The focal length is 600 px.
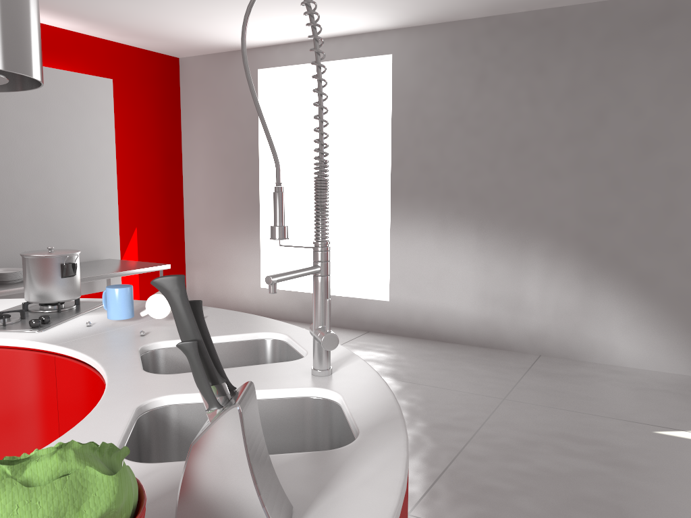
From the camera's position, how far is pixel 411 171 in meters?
5.03

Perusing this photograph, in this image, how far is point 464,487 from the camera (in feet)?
8.61

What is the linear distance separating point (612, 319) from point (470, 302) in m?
1.07

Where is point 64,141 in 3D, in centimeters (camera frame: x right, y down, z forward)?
(-222, -93, 473)

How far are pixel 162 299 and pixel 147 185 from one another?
4335 mm

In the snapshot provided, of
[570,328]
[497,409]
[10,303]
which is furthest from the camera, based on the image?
[570,328]

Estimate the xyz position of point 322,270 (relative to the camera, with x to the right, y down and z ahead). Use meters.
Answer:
(-0.05, 0.03, 1.35)

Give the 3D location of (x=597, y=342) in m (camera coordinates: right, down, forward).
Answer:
(1.88, 0.63, 4.45)

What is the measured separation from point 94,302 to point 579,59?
12.2 feet

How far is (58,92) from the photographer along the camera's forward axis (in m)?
4.66

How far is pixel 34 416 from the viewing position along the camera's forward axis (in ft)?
5.60

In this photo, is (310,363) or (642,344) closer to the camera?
(310,363)

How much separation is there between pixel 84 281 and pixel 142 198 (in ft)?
6.23

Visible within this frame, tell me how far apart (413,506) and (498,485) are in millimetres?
431

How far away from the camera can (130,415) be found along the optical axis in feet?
3.75

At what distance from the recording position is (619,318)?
436 cm

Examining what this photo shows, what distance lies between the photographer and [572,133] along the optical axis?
4.38m

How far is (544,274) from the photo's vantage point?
4588 millimetres

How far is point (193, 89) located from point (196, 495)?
5889mm

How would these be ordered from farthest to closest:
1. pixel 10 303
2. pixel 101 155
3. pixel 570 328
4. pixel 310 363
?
1. pixel 101 155
2. pixel 570 328
3. pixel 10 303
4. pixel 310 363

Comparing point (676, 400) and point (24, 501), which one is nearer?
point (24, 501)

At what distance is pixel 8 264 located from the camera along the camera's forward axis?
4397 mm

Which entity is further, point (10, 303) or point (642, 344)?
point (642, 344)
